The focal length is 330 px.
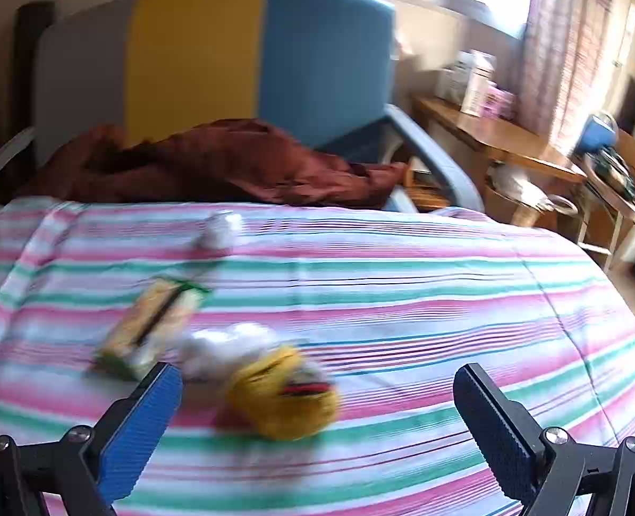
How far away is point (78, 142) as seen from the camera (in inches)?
17.88

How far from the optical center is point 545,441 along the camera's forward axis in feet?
0.19

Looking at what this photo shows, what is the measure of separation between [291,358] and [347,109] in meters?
0.78

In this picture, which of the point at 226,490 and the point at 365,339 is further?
the point at 365,339

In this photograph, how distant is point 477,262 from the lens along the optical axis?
1.268 ft

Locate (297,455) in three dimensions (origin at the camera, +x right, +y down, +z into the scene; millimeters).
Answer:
(-14, 137, 199)

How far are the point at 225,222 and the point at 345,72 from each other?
2.224 feet

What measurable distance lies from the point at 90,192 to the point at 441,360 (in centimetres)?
54.4

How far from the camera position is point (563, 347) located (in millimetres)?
295

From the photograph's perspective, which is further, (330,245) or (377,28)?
(377,28)

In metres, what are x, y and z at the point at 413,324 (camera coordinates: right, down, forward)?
(0.092, 0.063, 0.300)

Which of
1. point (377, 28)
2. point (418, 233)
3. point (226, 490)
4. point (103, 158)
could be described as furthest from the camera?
point (377, 28)

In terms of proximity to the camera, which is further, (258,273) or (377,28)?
(377,28)

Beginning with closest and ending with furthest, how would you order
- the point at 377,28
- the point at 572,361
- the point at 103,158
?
1. the point at 572,361
2. the point at 103,158
3. the point at 377,28

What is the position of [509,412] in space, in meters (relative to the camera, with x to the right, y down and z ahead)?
(0.054, 0.043, 0.073)

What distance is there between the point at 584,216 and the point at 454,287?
145.8 cm

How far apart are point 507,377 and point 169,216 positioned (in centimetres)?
41.5

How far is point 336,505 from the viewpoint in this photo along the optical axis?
17.2 cm

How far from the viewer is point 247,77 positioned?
748mm

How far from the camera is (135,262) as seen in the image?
0.31 metres

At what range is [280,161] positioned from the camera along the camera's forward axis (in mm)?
506

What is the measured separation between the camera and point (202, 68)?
71.4 cm

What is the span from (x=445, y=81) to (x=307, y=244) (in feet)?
3.46
